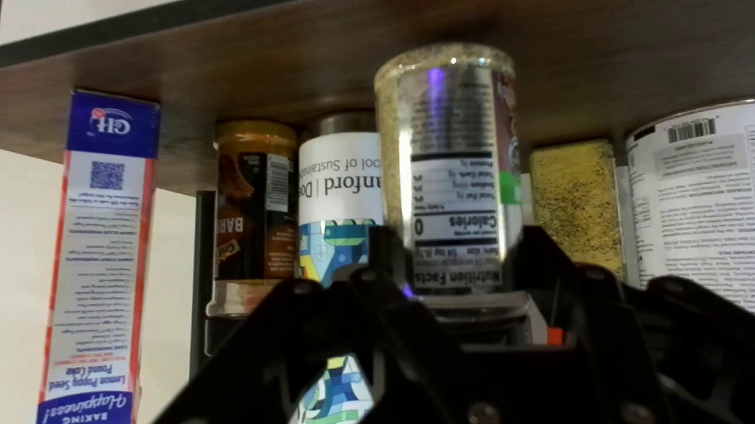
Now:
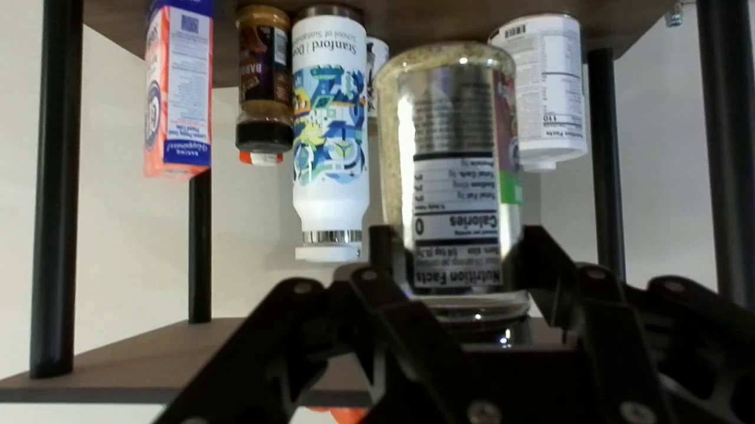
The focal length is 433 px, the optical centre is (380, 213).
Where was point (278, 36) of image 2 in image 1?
[275, 167]
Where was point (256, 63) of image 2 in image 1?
[235, 217]
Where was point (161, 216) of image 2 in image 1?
[181, 345]
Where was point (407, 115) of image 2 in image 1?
moved
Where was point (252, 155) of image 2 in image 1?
hidden
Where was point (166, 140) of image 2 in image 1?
[43, 404]
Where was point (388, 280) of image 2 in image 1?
on the gripper
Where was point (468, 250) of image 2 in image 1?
moved
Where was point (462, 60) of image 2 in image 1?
moved
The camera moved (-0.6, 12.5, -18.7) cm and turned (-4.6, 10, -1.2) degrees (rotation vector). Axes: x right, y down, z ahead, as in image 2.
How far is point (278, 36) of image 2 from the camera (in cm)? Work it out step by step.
In image 1: (275, 167)
Lens distortion: small
With the camera's turn undone = (275, 167) rotated by (4.6, -10, 1.2) degrees = (190, 124)
Disparity in x = 190 − 278 = -88 px
Pixels from centre = 190 − 380 = -190 px
Depth = (focal length × move right − pixels from centre × move ahead) ÷ disparity = (433 × (-0.6) − (-190) × (-18.7)) ÷ (-88) = (-259.8 − 3553) ÷ (-88) = -3812.8 ÷ (-88) = 43.3 cm
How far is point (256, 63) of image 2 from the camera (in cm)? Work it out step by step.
In image 1: (235, 217)
Lens distortion: small
With the camera's turn undone = (235, 217) rotated by (4.6, -10, 1.2) degrees = (144, 177)
Disparity in y = 177 − 63 = 114 px
Pixels from centre = 177 − 213 = -36 px
Depth = (focal length × move down − pixels from centre × move ahead) ÷ disparity = (433 × 12.5 − (-36) × (-18.7)) ÷ 114 = (5412.5 − 673.2) ÷ 114 = 4739.3 ÷ 114 = 41.6 cm
